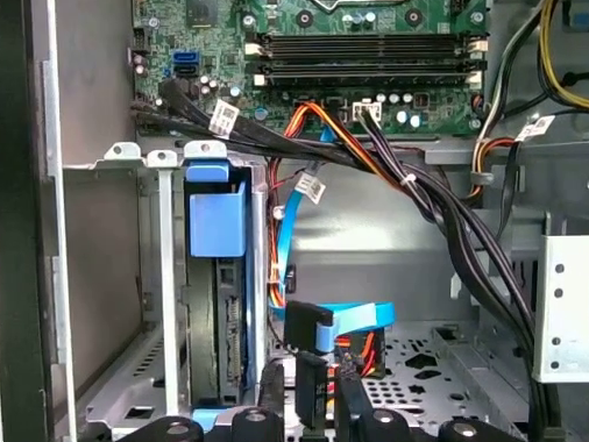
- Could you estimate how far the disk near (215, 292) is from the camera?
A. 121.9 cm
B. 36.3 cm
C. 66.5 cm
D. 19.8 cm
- D
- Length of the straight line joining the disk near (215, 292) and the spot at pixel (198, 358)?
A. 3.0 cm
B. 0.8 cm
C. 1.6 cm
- A
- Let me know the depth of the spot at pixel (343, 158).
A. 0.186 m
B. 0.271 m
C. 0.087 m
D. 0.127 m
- B
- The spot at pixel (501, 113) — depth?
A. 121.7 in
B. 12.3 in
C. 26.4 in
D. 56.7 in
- B
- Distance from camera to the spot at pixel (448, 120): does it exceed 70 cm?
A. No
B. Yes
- A
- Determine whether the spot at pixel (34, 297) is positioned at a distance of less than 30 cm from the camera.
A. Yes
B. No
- A
